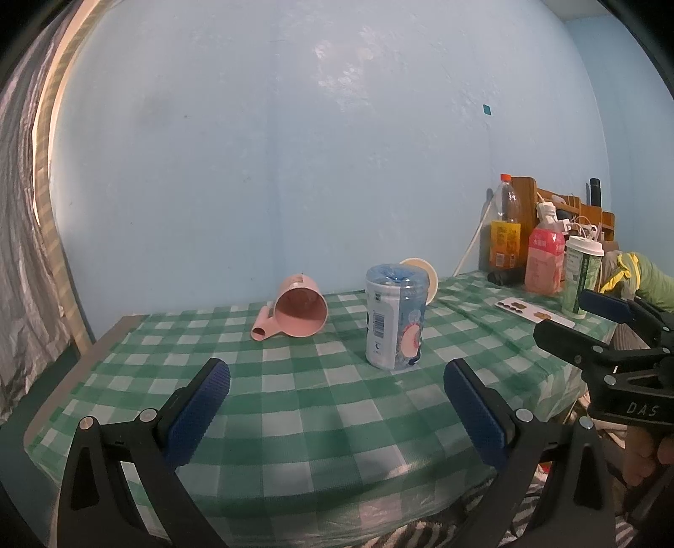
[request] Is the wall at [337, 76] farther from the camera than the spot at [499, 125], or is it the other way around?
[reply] the spot at [499, 125]
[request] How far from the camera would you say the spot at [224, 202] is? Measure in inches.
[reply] about 16.9 in
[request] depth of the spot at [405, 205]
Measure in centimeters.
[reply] about 52.4 cm
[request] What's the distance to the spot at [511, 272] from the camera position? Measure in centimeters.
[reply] about 51.6 cm
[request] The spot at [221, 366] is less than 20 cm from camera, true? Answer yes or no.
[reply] yes
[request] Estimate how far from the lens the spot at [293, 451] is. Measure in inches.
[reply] about 6.7 in
